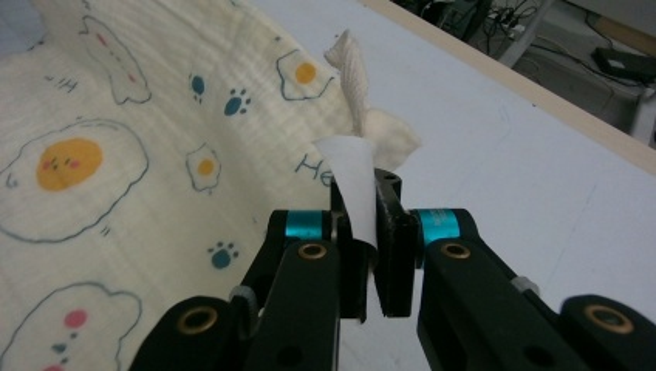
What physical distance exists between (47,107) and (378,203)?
0.242 meters

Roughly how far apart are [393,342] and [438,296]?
0.111 m

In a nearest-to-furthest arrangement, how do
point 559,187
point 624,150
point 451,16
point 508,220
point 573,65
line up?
1. point 508,220
2. point 559,187
3. point 624,150
4. point 451,16
5. point 573,65

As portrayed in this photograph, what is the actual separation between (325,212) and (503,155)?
0.211m

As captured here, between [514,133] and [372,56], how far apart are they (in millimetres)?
139

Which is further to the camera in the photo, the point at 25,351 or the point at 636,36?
the point at 636,36

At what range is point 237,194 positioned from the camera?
0.626ft

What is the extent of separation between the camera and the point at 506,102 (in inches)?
11.49

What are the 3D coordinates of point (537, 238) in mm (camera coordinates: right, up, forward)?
(133, -34, 211)

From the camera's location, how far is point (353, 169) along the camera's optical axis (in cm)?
9.9

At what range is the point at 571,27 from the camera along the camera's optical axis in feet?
6.309

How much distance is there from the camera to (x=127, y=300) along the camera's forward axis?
15.7 cm

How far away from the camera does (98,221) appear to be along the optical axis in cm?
17.8

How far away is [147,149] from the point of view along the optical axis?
210 millimetres

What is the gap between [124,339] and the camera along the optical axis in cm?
14.8

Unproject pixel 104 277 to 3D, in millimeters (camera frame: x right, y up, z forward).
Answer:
(-108, -45, 162)

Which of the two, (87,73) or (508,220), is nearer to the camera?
(508,220)

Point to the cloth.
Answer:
(351,62)
